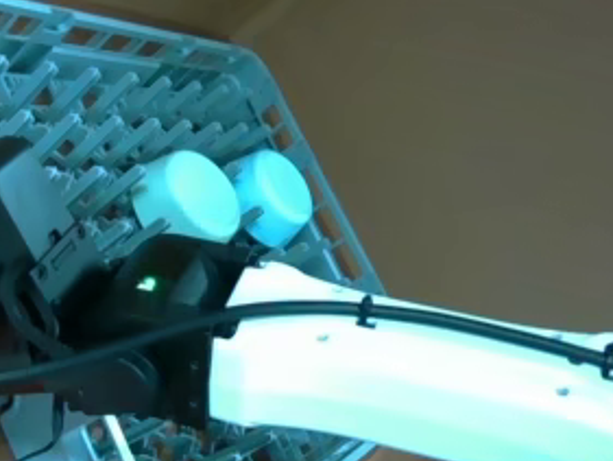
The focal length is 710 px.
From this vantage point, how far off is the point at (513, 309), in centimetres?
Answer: 95.0 cm
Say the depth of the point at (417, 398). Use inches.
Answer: 11.2 in
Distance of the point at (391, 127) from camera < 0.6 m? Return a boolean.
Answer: false
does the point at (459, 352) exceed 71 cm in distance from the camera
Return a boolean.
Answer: false
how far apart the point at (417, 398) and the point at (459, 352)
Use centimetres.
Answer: 2.5 cm
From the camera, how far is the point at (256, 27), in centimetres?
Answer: 109.3 cm
